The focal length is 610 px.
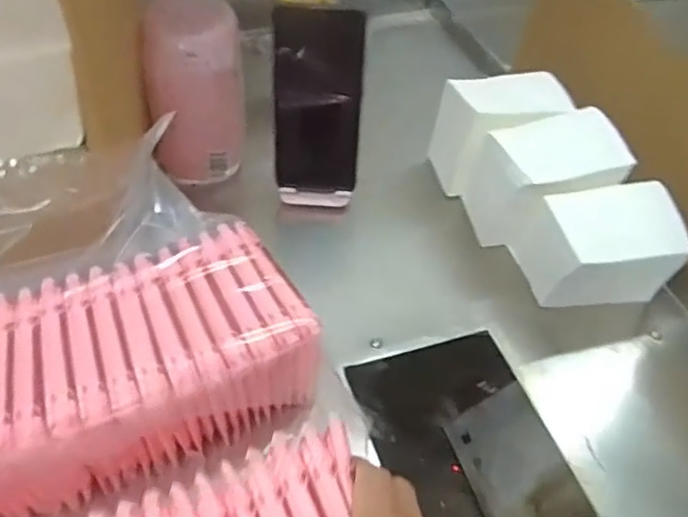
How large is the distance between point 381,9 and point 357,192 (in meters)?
0.357

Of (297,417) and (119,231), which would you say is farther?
(119,231)

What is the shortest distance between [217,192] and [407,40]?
1.174 ft

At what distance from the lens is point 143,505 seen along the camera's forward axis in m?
0.305

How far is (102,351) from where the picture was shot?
36.9 cm

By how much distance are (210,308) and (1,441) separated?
137mm

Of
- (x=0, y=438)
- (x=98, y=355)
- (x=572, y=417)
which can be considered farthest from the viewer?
(x=572, y=417)

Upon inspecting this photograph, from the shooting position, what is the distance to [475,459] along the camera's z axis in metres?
0.594

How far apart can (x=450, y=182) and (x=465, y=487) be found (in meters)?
0.287

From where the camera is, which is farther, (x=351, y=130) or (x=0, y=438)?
(x=351, y=130)

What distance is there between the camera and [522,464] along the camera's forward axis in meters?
0.562

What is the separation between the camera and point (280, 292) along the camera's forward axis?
413 mm

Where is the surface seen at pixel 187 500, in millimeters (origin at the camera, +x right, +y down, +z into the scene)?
(-79, 122, 309)

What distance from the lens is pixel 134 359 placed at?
0.368m

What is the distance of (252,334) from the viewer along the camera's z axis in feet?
1.268

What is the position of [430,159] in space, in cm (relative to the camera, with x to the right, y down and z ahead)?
(8.8, -10.1, 62.6)

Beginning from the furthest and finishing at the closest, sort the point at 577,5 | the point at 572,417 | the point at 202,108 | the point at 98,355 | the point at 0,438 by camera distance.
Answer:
the point at 577,5 → the point at 202,108 → the point at 572,417 → the point at 98,355 → the point at 0,438

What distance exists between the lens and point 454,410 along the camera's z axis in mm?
619

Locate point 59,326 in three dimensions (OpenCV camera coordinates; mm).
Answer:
(-177, 42, 379)

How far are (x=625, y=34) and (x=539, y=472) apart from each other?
1.362 feet

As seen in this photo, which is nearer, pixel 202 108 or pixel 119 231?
pixel 119 231

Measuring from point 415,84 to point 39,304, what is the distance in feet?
1.630

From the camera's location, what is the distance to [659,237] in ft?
1.516
